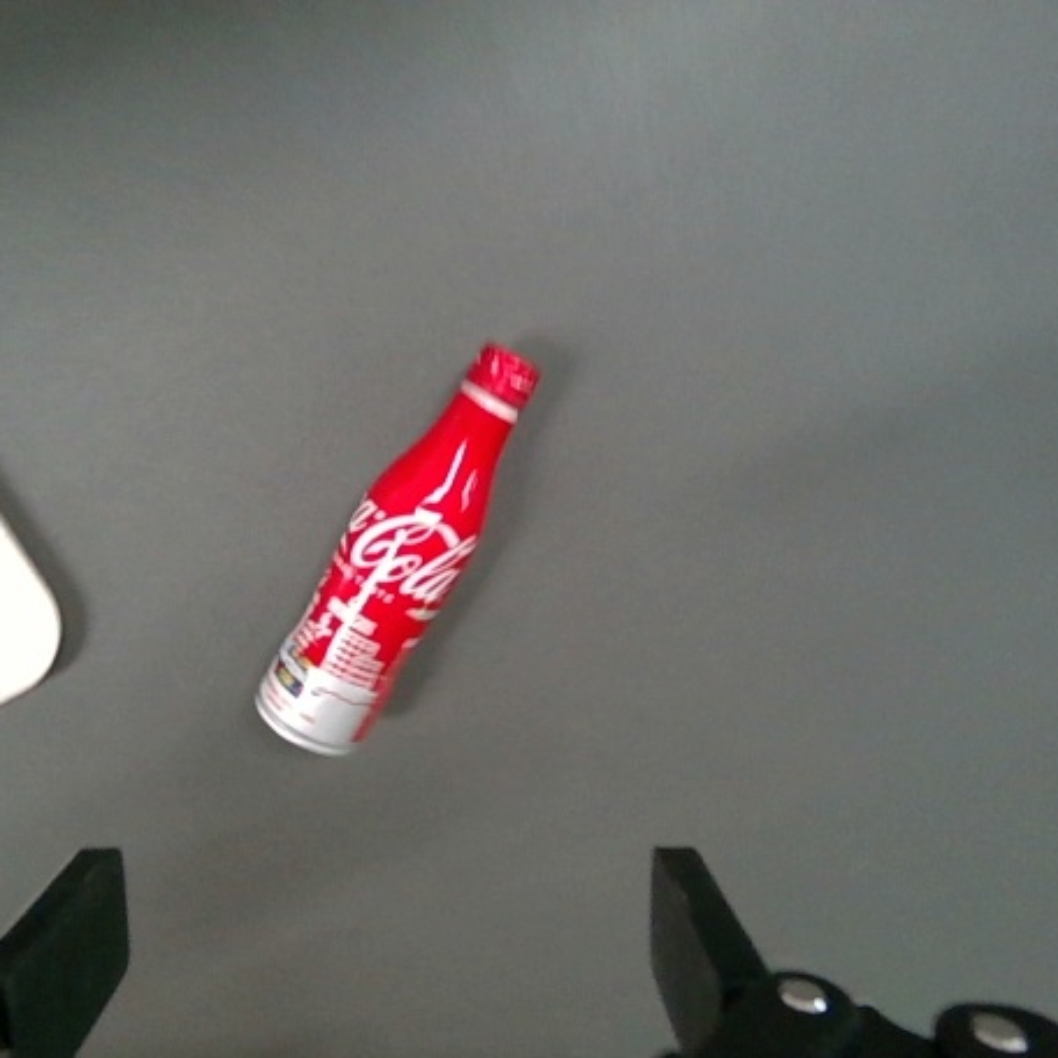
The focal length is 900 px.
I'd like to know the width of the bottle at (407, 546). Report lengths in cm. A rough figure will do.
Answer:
5 cm
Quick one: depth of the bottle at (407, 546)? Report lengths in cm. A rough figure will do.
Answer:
35 cm
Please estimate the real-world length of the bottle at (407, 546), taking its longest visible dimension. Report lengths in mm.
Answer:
187 mm
